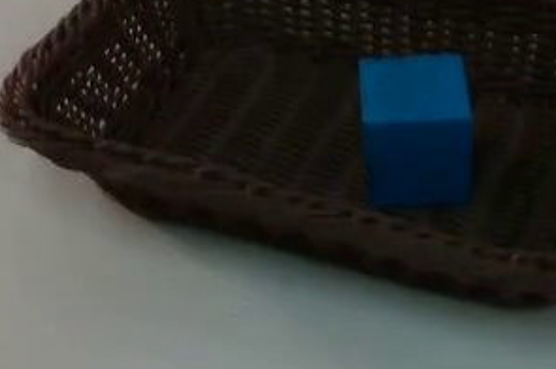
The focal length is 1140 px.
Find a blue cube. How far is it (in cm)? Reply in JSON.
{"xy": [415, 108], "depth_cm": 51.4}
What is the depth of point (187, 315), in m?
0.516
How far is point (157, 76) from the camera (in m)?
0.602
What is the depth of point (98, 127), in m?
0.565
